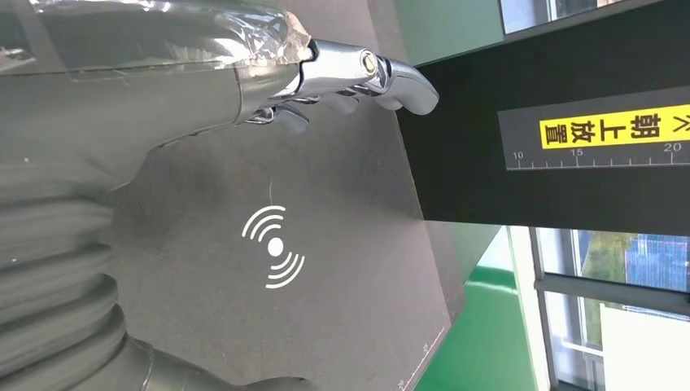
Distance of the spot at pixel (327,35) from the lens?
roughly 251mm
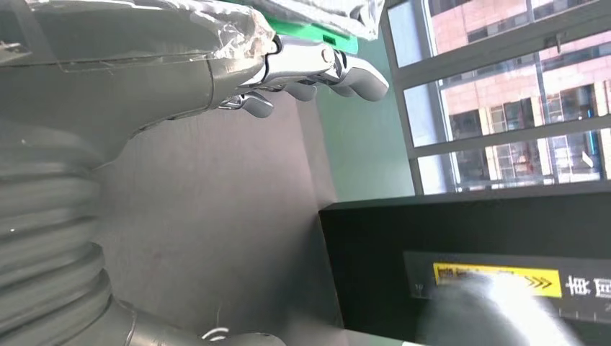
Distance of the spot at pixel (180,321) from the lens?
roughly 205mm
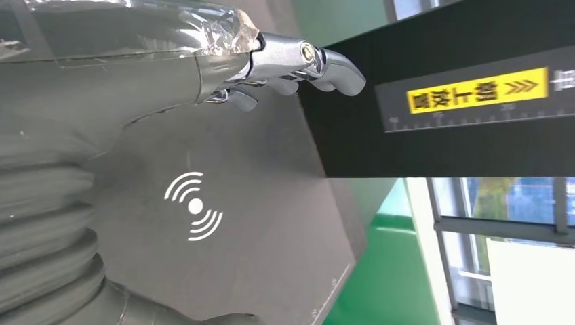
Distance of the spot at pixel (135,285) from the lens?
roughly 186mm
